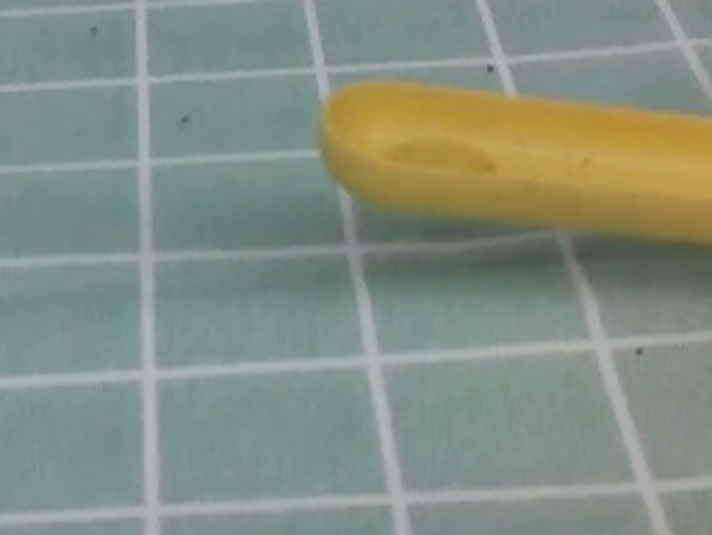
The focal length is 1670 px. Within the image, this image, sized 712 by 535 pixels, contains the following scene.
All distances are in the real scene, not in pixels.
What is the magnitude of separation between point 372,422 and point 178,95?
0.14m

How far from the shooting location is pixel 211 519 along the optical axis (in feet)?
1.15

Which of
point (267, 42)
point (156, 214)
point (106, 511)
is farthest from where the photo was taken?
point (267, 42)

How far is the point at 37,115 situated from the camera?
46.7 centimetres

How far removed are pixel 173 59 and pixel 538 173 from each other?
7.04 inches

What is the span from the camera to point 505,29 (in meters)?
0.51

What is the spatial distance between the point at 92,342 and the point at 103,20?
0.15 metres

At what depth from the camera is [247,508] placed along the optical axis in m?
0.35

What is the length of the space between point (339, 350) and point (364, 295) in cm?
2.1

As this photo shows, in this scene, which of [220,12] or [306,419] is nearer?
[306,419]

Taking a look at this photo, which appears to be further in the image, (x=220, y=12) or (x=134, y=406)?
(x=220, y=12)

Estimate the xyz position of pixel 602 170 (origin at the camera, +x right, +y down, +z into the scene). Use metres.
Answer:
(0.049, -0.020, 0.348)

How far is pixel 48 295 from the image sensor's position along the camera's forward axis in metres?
0.41

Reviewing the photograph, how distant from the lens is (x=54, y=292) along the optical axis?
40.6 cm

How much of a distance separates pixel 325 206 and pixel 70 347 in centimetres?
8.3

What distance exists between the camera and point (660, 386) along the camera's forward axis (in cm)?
38.4

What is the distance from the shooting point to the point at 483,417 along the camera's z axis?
0.38 m

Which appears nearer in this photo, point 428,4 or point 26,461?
point 26,461

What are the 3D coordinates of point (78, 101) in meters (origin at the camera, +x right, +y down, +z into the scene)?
(-0.079, -0.048, 0.474)

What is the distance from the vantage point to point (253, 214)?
0.43 metres

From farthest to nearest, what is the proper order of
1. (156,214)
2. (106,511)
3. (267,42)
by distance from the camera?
(267,42) > (156,214) > (106,511)

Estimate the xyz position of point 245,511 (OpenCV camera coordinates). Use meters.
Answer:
(-0.023, 0.052, 0.352)

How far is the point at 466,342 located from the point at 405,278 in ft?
0.09
